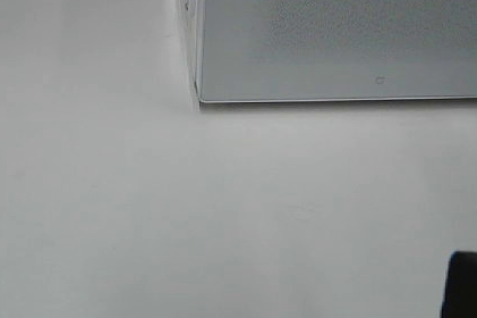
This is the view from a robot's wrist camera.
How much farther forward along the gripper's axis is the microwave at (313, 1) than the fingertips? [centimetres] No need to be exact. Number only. 37
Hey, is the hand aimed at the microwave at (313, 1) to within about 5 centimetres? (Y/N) N
